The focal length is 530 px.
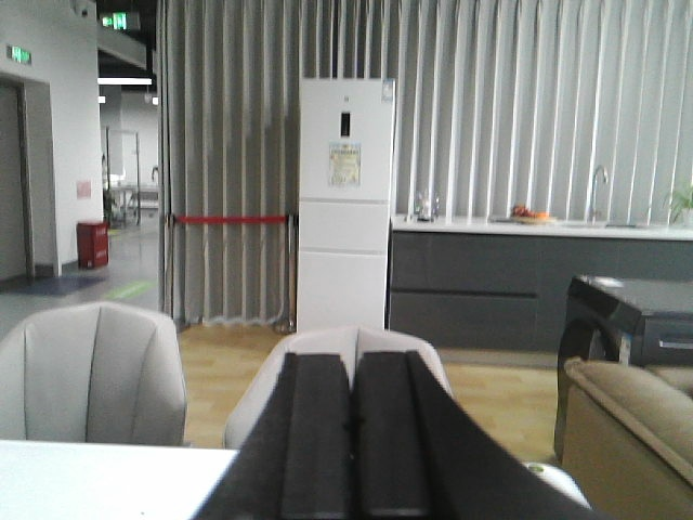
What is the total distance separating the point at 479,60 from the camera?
3.497 meters

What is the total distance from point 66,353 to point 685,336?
70.18 inches

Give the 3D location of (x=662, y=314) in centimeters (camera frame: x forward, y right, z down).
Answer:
(170.7, 101.2, 21.3)

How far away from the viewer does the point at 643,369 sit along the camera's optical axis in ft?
5.186

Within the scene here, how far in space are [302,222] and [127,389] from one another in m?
2.070

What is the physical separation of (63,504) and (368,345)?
0.602 metres

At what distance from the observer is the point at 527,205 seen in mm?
3604

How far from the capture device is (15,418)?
1160mm

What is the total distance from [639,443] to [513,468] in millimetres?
1486

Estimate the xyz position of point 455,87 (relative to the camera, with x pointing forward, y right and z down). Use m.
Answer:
(3.539, 0.743, -1.059)

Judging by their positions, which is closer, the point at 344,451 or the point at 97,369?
the point at 344,451

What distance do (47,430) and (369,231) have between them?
86.22 inches

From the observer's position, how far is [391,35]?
11.731 feet

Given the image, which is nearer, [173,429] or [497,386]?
[173,429]

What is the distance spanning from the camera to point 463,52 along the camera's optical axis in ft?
11.522

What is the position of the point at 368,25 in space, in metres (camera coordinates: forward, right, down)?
(3.579, 0.172, -1.481)

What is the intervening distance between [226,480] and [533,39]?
3.835 metres

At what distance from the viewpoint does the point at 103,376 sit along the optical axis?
1.226 meters

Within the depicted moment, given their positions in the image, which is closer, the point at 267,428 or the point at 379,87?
the point at 267,428

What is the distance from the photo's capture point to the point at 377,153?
3.074 meters

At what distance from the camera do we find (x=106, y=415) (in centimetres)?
121.0

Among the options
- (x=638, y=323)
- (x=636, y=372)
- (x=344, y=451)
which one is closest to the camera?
(x=344, y=451)

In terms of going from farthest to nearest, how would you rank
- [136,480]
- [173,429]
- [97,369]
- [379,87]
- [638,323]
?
[379,87] → [638,323] → [97,369] → [173,429] → [136,480]
